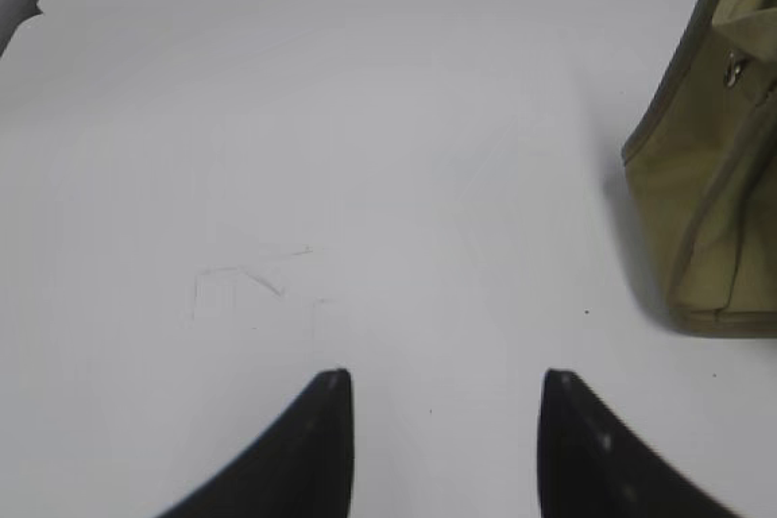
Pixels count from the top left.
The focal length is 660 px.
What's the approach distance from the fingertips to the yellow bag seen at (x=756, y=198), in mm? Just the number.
259
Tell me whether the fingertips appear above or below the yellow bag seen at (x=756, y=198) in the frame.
below
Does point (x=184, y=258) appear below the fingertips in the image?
no
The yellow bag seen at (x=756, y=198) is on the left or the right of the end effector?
right
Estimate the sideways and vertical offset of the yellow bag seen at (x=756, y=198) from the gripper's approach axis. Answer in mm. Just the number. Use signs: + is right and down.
(177, 35)
